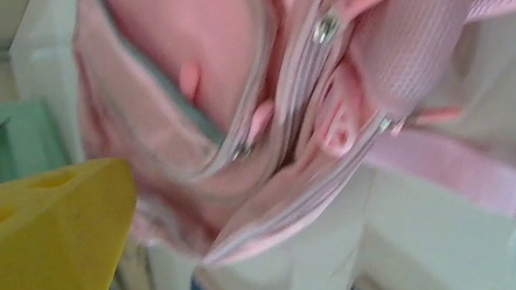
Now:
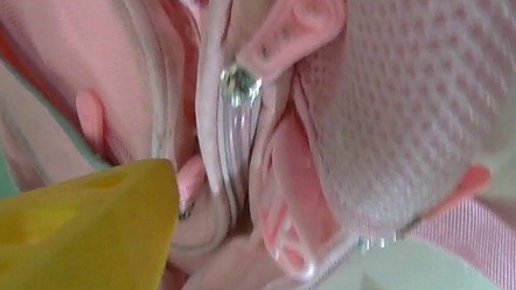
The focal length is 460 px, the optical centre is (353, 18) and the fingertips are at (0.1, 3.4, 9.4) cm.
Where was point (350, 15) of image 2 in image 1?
out of view
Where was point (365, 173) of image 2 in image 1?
[401, 60]
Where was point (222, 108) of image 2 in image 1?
[307, 50]
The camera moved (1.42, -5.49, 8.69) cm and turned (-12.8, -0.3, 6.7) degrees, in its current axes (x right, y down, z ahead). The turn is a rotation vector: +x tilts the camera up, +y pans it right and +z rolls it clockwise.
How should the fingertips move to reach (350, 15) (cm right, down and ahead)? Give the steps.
Match in image 1: out of view, so can't triangulate
Estimated depth ≈ 8.2 cm
Right of the camera = (x - centre x) * depth / focal length = (350 - 353) * 8.2 / 460 = -0.1 cm
Down from the camera = (y - centre y) * depth / focal length = (15 - 18) * 8.2 / 460 = -0.1 cm
Offset = (right, down, depth) - fingertips = (-0.1, -0.1, 8.2) - (0.1, 3.4, 9.4) = (-0.2, -3.5, -1.2) cm
Between the fingers? no
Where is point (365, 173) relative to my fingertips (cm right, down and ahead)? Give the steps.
Match in image 1: (401, 60)
Lens distortion: small
Without the rotation = (401, 60) rotated by (12.8, 0.3, -6.7) degrees = (402, -49)
Disparity in y = -49 - 173 = -222 px
Pixels from centre = -49 - 18 = -67 px
Depth = (focal length * move down - pixels from centre * move ahead) / disparity = (460 * (-5.49) - (-67) * 8.69) / (-222) = (-2525.4 - (-582.23)) / (-222) = -1943.17 / (-222) = 8.8 cm
Right of the camera = (x - centre x) * depth / focal length = (365 - 353) * 8.8 / 460 = 0.2 cm
Down from the camera = (y - centre y) * depth / focal length = (173 - 18) * 8.8 / 460 = 3.0 cm
Offset = (right, down, depth) - fingertips = (0.2, 3.0, 8.8) - (0.1, 3.4, 9.4) = (0.1, -0.4, -0.6) cm
Between the fingers? yes
